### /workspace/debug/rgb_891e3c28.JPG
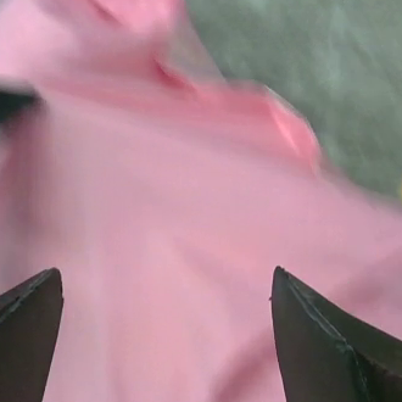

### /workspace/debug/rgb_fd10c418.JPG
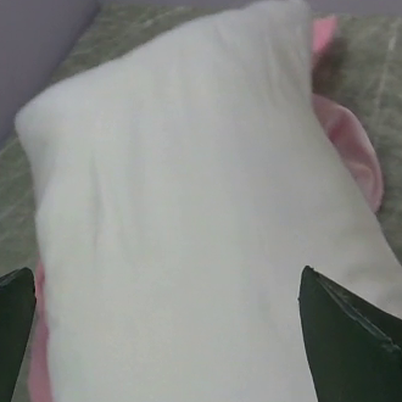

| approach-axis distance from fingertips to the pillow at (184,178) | 7.0 inches. |
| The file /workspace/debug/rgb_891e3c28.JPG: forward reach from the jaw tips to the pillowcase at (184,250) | 3.6 inches. |
